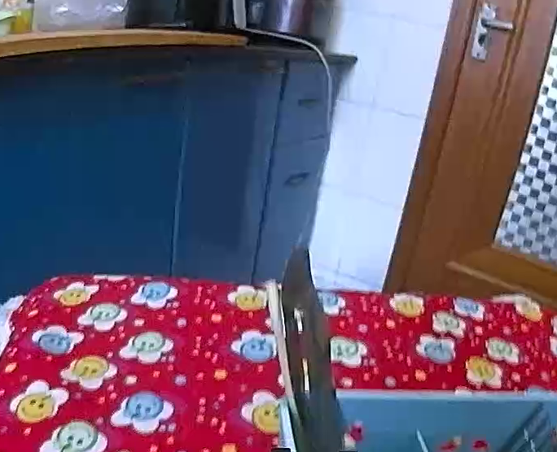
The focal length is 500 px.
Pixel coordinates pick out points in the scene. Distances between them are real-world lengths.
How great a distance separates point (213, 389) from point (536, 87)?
4.426 feet

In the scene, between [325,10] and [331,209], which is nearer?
[325,10]

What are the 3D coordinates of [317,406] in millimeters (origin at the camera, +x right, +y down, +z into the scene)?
(14, 67, 178)

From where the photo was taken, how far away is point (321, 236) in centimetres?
174.4

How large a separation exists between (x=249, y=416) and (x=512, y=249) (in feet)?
4.493

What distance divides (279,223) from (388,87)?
1.781 feet

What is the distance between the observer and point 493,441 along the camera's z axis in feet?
0.707

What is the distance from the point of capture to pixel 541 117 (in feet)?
4.322

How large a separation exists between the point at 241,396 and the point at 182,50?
0.677 meters

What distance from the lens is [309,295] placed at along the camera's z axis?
181 mm

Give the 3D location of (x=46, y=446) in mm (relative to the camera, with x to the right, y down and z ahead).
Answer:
(-145, 126, 260)

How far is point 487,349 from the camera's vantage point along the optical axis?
0.430 m

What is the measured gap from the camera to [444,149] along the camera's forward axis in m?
1.473

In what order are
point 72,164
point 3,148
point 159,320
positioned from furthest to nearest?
point 72,164 > point 3,148 > point 159,320

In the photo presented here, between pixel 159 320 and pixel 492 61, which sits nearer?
pixel 159 320

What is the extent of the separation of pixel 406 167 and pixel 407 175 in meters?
0.026

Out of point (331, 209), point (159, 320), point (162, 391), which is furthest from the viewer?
point (331, 209)

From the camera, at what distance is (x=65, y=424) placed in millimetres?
282

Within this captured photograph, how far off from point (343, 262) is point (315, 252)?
0.106 metres

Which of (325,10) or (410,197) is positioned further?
(410,197)

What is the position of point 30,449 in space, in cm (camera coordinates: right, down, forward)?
(-15.4, 12.6, 25.6)

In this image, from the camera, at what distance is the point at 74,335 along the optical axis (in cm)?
37.2

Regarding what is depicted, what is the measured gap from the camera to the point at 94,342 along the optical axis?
0.368 m
